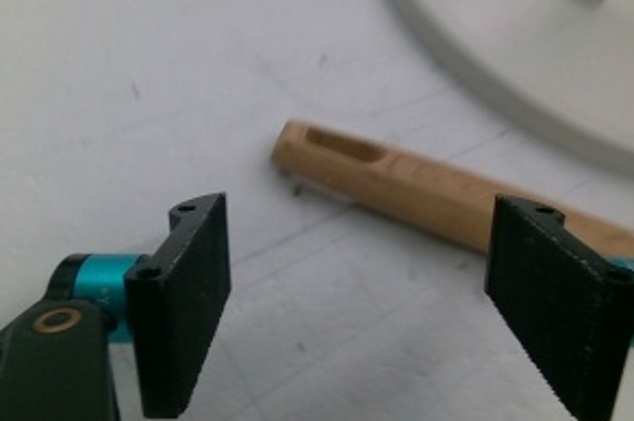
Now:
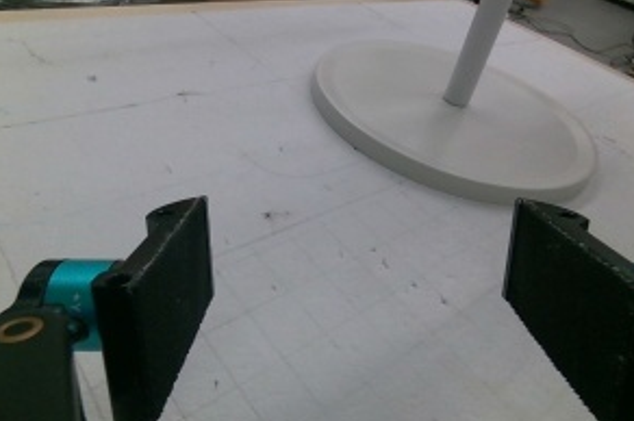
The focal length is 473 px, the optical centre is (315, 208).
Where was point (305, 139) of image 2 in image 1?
[361, 43]
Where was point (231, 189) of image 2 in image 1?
[238, 134]
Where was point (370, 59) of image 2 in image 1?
out of view
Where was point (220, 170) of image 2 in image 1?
[222, 94]
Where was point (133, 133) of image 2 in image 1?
[80, 13]
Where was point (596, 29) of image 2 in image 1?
out of view
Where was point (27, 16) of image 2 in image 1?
out of view
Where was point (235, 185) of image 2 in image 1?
[246, 126]
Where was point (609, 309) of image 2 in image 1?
on the gripper
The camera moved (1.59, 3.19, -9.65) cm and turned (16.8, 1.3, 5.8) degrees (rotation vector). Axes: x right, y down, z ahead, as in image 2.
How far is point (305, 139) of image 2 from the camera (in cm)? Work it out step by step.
In image 1: (361, 43)
Lens distortion: small
With the camera's turn undone = (361, 43) rotated by (-16.8, -1.3, -5.8) degrees = (339, 185)
Shift in y = 185 - 139 = 46 px
Pixels from centre = 185 - 208 = -23 px
Depth = (focal length × move down - pixels from centre × move ahead) / shift = (473 × 3.19 - (-23) × (-9.65)) / 46 = (1508.87 - 221.95) / 46 = 1286.92 / 46 = 28.0 cm
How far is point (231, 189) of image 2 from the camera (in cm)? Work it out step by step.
In image 1: (238, 134)
Lens distortion: small
With the camera's turn undone = (238, 134) rotated by (-16.8, -1.3, -5.8) degrees = (227, 282)
Shift in y = 282 - 189 = 93 px
Pixels from centre = 282 - 208 = 74 px
Depth = (focal length × move down - pixels from centre × move ahead) / shift = (473 × 3.19 - 74 × (-9.65)) / 93 = (1508.87 - (-714.1)) / 93 = 2222.97 / 93 = 23.9 cm
